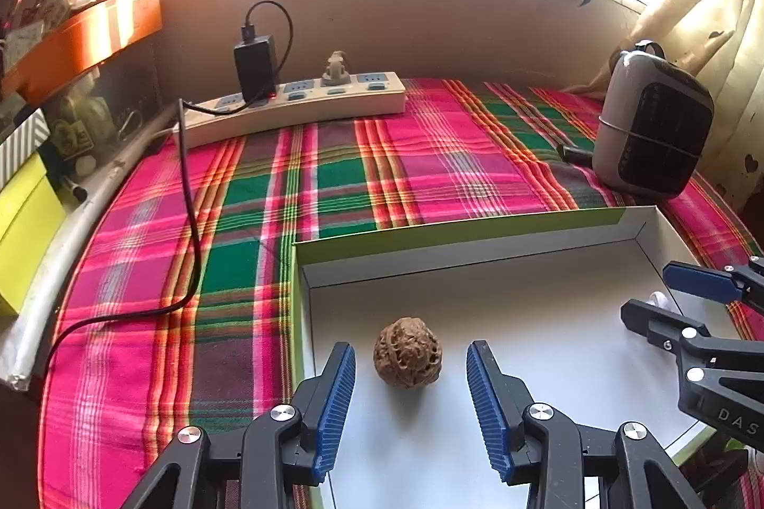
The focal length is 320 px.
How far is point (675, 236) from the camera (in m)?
0.166
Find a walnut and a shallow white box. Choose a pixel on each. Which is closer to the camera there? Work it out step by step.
Walnut: pixel (407, 353), depth ≈ 12.1 cm
Shallow white box: pixel (515, 252), depth ≈ 18.3 cm
Depths: 12.1 < 18.3
Closer to the camera: walnut
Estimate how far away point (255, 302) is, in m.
0.162
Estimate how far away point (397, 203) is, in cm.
21.4
